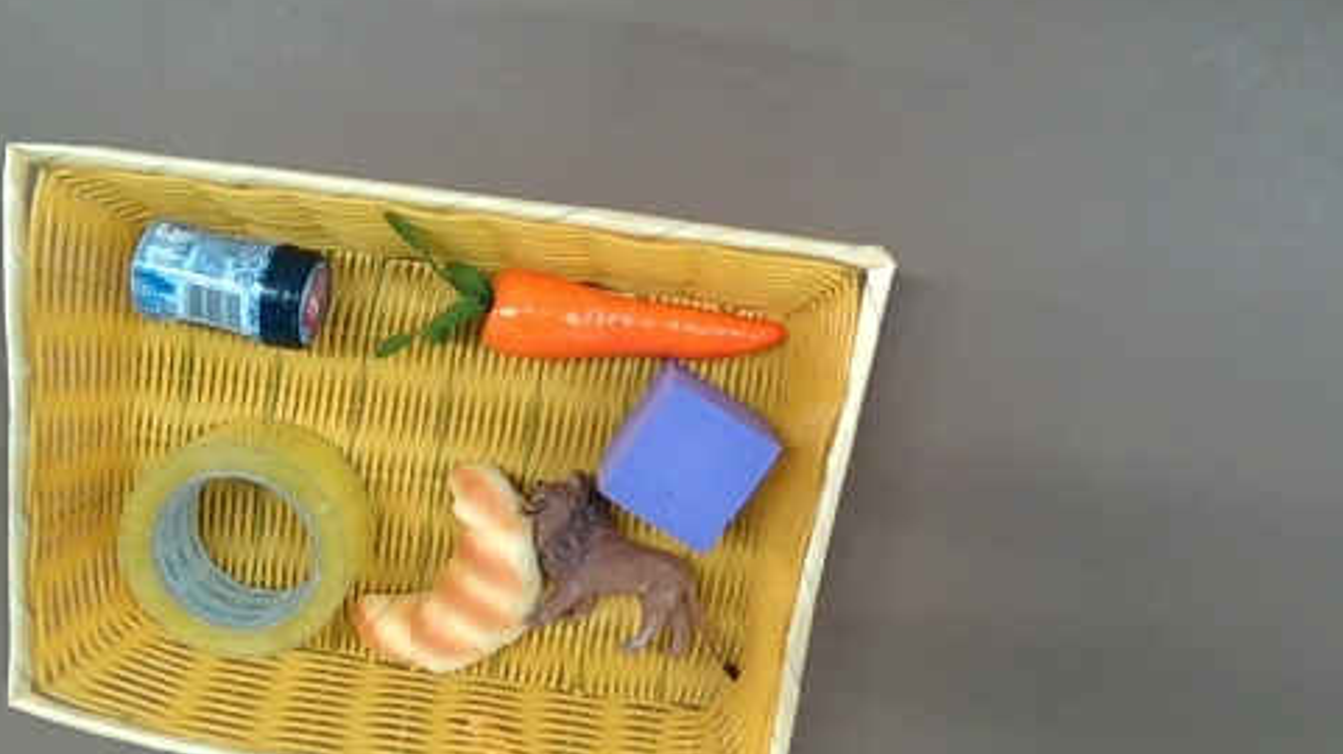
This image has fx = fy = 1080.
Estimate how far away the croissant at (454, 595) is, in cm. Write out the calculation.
Physical size ≈ 10.6 cm
Edge pixels: (404, 664), (523, 502)
Size in pixels = √((523 − 404)² + (664 − 502)²) = 201 px
Distance from the camera = focal length × physical size / size in pixels = 1080 × 10.6 / 201 = 57.0 cm
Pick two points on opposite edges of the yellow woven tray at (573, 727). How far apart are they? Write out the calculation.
Physical size ≈ 38.1 cm
Edge pixels: (13, 441), (824, 544)
Size in pixels = √((824 − 13)² + (544 − 441)²) = 818 px
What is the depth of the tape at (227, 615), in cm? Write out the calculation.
Physical size ≈ 12.0 cm
Edge pixels: (146, 610), (352, 472)
Size in pixels = √((352 − 146)² + (610 − 472)²) = 248 px
Distance from the camera = focal length × physical size / size in pixels = 1080 × 12.0 / 248 = 52.3 cm
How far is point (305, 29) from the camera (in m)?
0.51
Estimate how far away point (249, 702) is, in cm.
56.0
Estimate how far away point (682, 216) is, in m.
0.53
